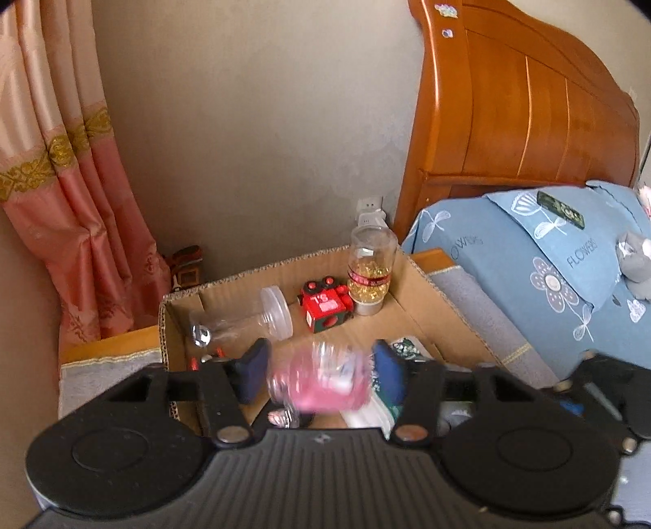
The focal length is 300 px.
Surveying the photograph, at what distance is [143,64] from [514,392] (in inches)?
30.82

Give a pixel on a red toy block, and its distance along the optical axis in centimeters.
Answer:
(326, 309), 29.6 centimeters

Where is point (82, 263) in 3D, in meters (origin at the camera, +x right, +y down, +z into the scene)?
(-0.420, -0.017, 0.408)

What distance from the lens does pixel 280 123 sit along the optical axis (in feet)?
2.23

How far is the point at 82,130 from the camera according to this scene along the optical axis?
33.0cm

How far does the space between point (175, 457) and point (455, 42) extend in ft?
2.66

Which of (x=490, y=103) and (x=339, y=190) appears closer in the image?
(x=490, y=103)

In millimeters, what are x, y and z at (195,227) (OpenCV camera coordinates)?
(-360, -131, 799)

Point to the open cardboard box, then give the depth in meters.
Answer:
[419, 309], 0.305 meters

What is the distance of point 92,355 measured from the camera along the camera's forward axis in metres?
0.27

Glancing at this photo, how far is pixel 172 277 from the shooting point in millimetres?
756

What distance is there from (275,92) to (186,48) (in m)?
0.25

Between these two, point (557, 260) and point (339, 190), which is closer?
point (557, 260)

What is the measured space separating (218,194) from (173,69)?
0.36 m

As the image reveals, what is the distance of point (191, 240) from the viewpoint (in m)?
0.82

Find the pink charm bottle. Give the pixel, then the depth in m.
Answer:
(322, 385), 0.126 m

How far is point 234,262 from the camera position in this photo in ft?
3.04

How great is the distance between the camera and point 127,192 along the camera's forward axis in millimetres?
487

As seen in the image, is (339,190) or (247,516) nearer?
(247,516)

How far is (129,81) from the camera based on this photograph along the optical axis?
478mm
